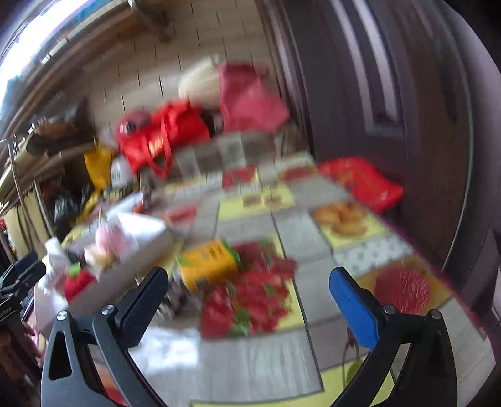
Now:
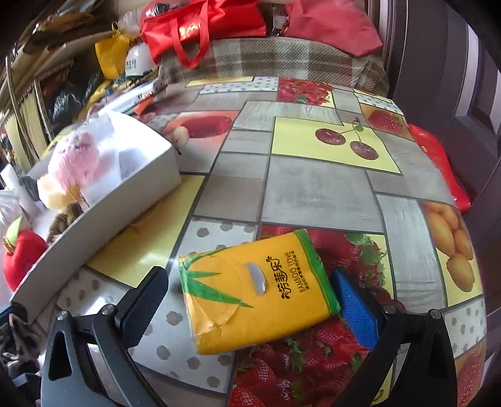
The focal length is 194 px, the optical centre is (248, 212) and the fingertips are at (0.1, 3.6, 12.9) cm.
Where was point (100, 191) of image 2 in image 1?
[127, 256]
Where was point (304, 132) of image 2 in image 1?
[237, 204]
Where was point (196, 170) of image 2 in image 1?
[180, 238]
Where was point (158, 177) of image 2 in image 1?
[161, 242]
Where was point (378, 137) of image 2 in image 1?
[287, 187]
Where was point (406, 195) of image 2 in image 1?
[298, 212]
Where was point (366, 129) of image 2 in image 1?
[280, 185]
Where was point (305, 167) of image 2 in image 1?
[236, 221]
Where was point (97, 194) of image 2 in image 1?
[126, 258]
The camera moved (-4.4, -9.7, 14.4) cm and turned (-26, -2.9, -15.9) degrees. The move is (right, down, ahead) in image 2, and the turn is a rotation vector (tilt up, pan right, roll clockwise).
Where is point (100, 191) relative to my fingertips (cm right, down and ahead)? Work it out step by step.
Match in image 1: (127, 256)
Lens distortion: too large to triangulate
Depth by eye ≈ 15.5 cm
Right of the camera ≈ -15.1 cm
Down from the camera ≈ -2.1 cm
Offset = (right, down, depth) − fingertips = (-15.1, -2.1, 15.5) − (0.1, 3.6, 12.9) = (-15.2, -5.7, 2.6) cm
Between the fingers? no
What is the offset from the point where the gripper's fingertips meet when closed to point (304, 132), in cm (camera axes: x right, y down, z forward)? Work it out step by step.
Match in image 1: (237, 204)
Lens distortion: too large to triangulate
Depth by eye ≈ 22.0 cm
Right of the camera ≈ 6.9 cm
Down from the camera ≈ -9.9 cm
Offset = (right, down, depth) − fingertips = (6.9, -9.9, 22.0) − (0.1, 3.6, 12.9) = (6.8, -13.5, 9.1) cm
Between the fingers? no
